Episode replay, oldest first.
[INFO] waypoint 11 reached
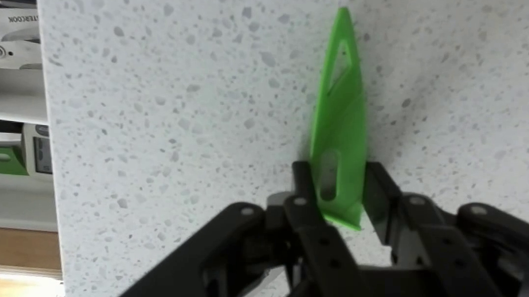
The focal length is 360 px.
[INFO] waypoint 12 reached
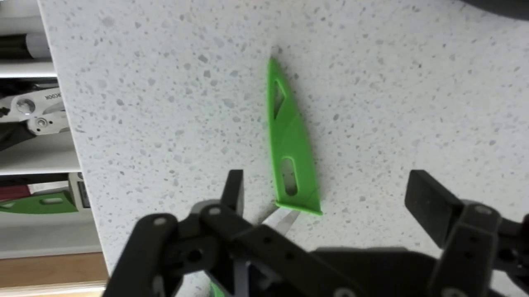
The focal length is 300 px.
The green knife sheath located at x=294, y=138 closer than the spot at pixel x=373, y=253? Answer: No.
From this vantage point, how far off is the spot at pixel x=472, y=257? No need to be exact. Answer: 83 millimetres.
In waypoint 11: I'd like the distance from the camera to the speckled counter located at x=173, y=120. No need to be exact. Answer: 159 millimetres.
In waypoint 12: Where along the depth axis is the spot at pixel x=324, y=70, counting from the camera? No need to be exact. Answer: 174 millimetres.
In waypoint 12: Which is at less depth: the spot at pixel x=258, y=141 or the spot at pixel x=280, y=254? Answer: The spot at pixel x=280, y=254.
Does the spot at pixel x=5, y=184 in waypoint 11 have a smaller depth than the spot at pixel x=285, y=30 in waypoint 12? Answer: No.
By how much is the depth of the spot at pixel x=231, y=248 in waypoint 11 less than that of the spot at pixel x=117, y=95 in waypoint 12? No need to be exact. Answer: 64 millimetres.
